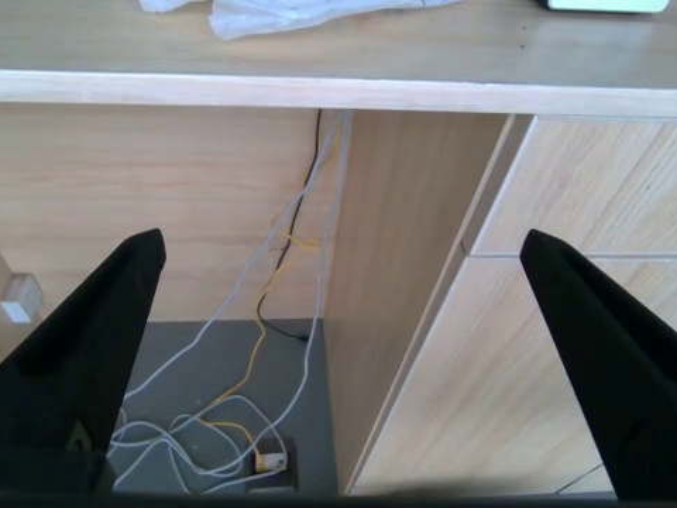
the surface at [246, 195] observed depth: 92.9 cm
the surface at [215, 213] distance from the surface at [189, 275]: 21.3 cm
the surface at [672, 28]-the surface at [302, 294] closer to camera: The surface at [672, 28]
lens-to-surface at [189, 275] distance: 108.9 cm
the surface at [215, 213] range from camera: 95.7 cm
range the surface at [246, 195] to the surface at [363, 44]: 67.0 cm
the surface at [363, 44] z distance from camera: 29.0 cm
